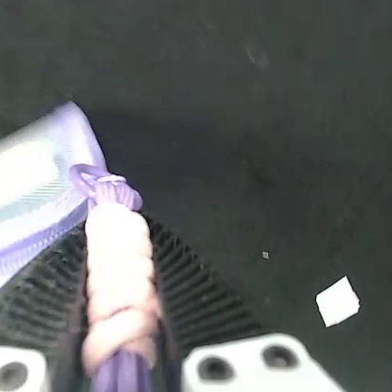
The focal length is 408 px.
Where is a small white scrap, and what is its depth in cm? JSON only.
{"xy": [338, 302], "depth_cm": 26.0}
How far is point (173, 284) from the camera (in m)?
0.103
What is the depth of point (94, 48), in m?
0.226
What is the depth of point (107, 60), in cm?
22.8
